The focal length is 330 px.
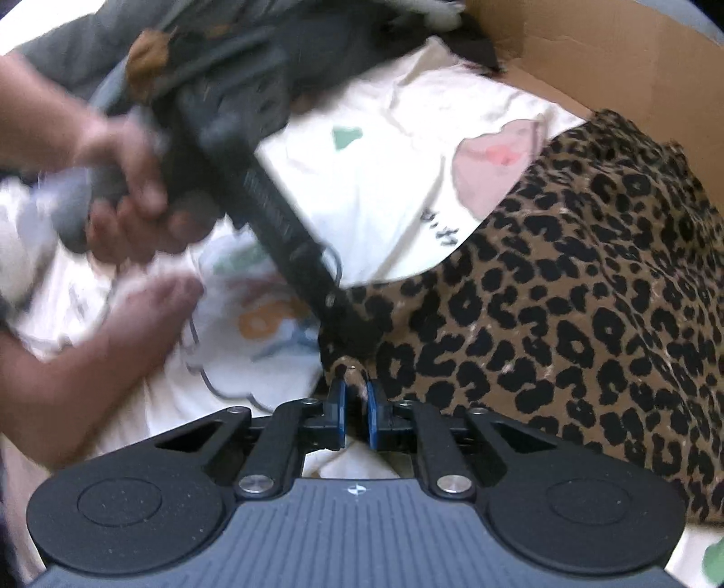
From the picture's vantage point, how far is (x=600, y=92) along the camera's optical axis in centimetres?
34.5

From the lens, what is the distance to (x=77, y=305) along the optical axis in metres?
0.295

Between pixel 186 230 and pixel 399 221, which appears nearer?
pixel 186 230

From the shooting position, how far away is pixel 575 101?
1.309ft

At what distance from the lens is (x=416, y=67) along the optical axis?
0.443m

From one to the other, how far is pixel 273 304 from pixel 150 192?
0.397ft

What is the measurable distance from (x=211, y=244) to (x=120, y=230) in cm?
14.2

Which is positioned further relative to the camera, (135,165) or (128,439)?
(128,439)

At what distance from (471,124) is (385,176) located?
0.149m

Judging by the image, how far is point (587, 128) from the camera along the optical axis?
258 mm

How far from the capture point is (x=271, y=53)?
13.6 centimetres

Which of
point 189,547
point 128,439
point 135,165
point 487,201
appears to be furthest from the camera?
point 487,201

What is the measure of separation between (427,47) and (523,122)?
26.8 centimetres

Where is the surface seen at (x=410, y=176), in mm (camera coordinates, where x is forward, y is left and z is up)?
(301, -51, 120)

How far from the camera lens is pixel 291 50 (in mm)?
395

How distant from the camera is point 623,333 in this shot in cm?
15.4

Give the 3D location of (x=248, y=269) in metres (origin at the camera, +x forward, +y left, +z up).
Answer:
(0.264, 0.089, 0.027)
